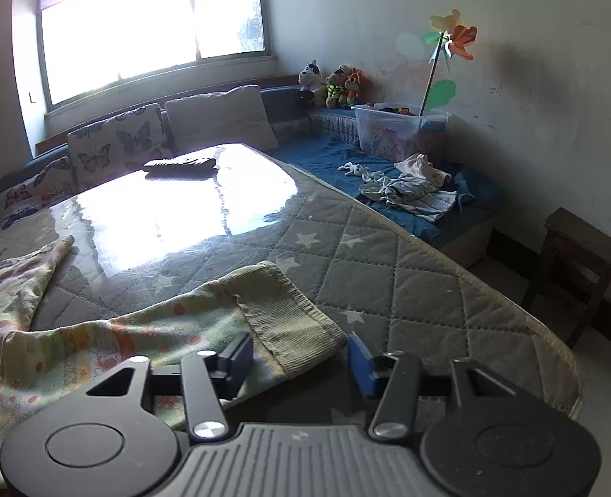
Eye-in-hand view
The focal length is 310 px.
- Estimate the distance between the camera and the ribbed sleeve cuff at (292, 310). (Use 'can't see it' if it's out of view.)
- 189 millimeters.
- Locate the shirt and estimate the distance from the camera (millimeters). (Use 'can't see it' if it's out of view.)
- (93, 339), 174 millimeters
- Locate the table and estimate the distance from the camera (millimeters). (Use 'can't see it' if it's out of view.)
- (404, 277), 222 millimeters
